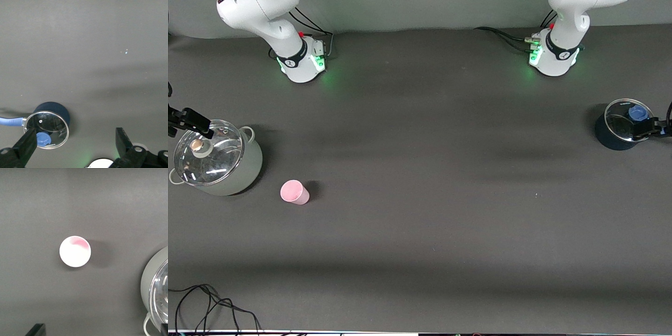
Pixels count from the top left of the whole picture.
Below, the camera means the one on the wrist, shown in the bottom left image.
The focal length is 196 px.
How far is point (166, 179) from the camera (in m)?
0.54
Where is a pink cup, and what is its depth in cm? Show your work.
Position in the image: (75, 251)
Opposite edges: (59, 251), (91, 251)
Apparent size = 91 − 59 = 32 px
Actual size ≈ 7.9 cm
Depth = focal length × actual size / apparent size = 196 × 7.9 / 32 = 48.4 cm
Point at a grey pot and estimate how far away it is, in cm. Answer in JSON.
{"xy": [150, 286], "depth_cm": 44.5}
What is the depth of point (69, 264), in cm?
48.7
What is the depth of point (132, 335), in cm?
60.0
